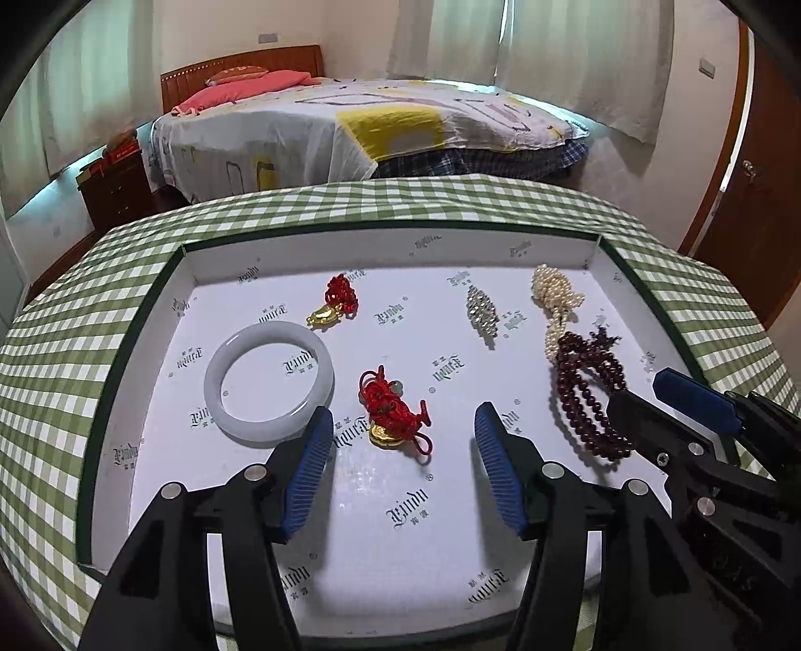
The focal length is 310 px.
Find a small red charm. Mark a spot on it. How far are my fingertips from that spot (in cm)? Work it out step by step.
Where the fingertips would meet: pixel (404, 415), depth ≈ 13.1 cm
Small red charm: pixel (340, 297), depth ≈ 17.5 cm
Forward = object depth − fingertip depth = 17.5 − 13.1 = 4.4 cm
Right of the fingertips ≈ -3.7 cm
Down from the fingertips ≈ -5.7 cm
Distance = √(forward² + right² + down²) = √(4.4² + (-3.7)² + (-5.7)²) = 8.1 cm
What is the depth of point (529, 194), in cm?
37.2
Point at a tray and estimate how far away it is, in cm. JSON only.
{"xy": [404, 548], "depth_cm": 10.0}
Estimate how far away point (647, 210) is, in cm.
111.6
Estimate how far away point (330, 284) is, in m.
0.174
